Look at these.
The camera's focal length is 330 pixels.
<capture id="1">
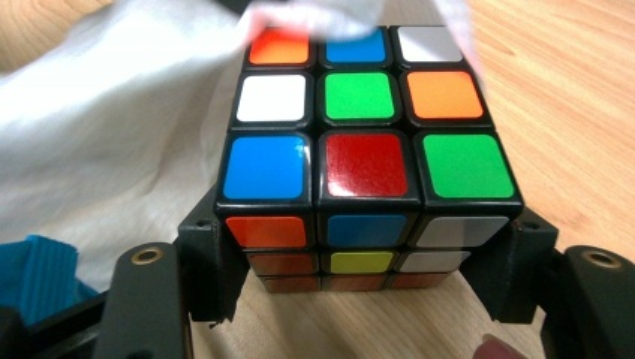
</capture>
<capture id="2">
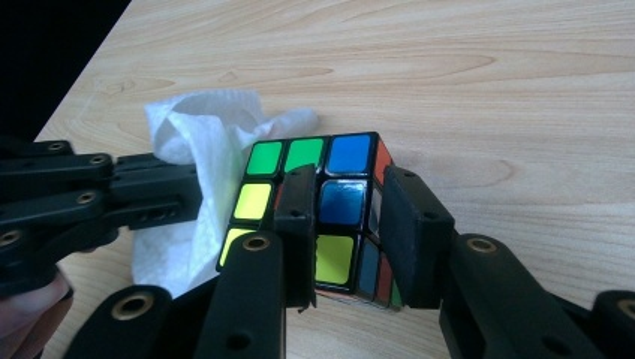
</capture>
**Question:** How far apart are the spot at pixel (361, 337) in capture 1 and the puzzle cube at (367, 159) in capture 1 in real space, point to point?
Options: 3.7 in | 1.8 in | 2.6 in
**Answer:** 2.6 in

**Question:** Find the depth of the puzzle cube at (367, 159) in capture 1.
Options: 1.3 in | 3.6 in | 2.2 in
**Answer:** 2.2 in

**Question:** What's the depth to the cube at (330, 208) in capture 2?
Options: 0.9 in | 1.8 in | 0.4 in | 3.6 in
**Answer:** 3.6 in

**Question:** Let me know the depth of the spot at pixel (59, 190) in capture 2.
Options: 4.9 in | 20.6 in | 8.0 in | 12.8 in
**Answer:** 4.9 in

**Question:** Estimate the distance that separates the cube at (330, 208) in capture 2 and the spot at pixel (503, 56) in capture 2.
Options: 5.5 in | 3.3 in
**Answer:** 5.5 in

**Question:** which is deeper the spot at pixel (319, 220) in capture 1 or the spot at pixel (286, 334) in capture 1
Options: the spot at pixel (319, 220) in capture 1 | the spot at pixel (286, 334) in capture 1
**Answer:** the spot at pixel (286, 334) in capture 1

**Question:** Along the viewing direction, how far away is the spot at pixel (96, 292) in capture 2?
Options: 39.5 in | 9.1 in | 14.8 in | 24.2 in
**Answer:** 9.1 in

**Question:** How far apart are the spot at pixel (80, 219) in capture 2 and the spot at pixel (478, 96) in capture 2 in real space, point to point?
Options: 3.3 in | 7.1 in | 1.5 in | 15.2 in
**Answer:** 7.1 in

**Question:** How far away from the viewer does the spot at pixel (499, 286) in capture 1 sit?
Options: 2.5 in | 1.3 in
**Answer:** 2.5 in

